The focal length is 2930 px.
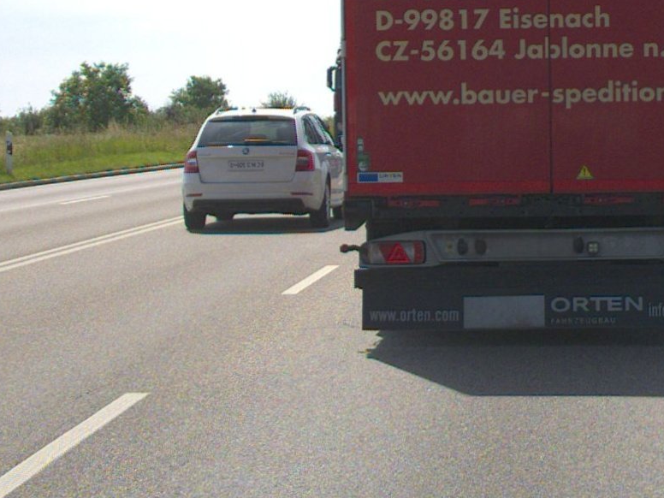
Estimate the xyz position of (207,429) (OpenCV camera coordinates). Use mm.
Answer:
(-575, 829, 13733)

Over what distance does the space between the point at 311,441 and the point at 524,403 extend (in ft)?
6.11

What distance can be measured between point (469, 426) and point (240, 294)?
955 centimetres

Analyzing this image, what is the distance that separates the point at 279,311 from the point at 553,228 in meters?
2.48

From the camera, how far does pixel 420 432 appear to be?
1365 cm

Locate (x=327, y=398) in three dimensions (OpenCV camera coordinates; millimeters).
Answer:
(-22, 760, 15072)

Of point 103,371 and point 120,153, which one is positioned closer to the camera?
point 103,371

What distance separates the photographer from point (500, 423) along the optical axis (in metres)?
13.9

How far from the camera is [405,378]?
1609cm

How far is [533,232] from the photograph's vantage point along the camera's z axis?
19.5 meters

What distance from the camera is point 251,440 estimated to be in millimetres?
13301

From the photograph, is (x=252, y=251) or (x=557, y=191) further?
(x=252, y=251)

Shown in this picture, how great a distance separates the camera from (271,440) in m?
13.2

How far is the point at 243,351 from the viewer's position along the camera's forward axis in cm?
1791

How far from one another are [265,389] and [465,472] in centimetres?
374

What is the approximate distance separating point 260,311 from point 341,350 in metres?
3.21

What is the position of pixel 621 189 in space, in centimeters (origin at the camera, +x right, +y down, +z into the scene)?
(172, -35, 1738)

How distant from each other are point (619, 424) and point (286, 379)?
2882 mm

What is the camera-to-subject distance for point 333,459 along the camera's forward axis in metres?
12.5

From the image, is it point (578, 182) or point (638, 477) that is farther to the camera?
point (578, 182)

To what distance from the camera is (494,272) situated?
1994 cm

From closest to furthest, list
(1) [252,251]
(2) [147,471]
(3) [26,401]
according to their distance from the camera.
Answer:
(2) [147,471]
(3) [26,401]
(1) [252,251]

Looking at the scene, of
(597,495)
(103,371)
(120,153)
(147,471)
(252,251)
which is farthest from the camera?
(120,153)
